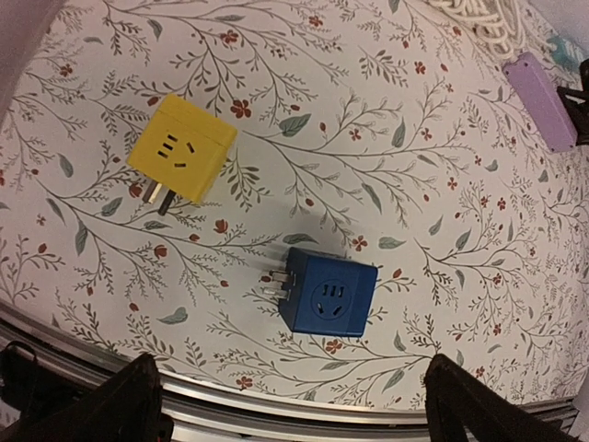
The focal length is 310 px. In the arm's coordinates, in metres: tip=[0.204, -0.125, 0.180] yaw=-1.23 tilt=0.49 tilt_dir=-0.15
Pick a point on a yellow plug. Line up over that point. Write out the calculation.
Yellow plug: at (182, 149)
Spot straight below the gripper: (243, 275)
Gap right in the image ≈ -0.046 m
Gap up in the image ≈ 0.096 m
Image right, in the arm's axes = (cos(yaw), sin(yaw)) = (cos(-1.23), sin(-1.23)) = (0.334, -0.942)
Image up, in the arm's axes = (-sin(yaw), cos(yaw)) = (0.942, 0.334)
Move = gap right × image right + gap up × image up = -0.046 × (0.334, -0.942) + 0.096 × (0.942, 0.334) = (0.075, 0.075) m
New position = tip + move = (0.204, -0.125) + (0.075, 0.075) = (0.279, -0.050) m
Length of the move = √(0.075² + 0.075²) = 0.106 m
Lined up to begin with (within 0.02 m)? 0.106 ≥ 0.02, so no
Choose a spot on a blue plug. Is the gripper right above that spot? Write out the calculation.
Blue plug: at (329, 294)
Spot straight below the gripper: (243, 275)
Gap right in the image ≈ 0.057 m
Gap up in the image ≈ -0.006 m
Image right, in the arm's axes = (cos(yaw), sin(yaw)) = (cos(-1.23), sin(-1.23)) = (0.334, -0.942)
Image up, in the arm's axes = (-sin(yaw), cos(yaw)) = (0.942, 0.334)
Move = gap right × image right + gap up × image up = 0.057 × (0.334, -0.942) + (-0.006) × (0.942, 0.334) = (0.013, -0.056) m
New position = tip + move = (0.204, -0.125) + (0.013, -0.056) = (0.217, -0.181) m
Length of the move = √(0.013² + (-0.056)²) = 0.057 m
Lined up (within 0.02 m)? 0.057 ≥ 0.02, so no
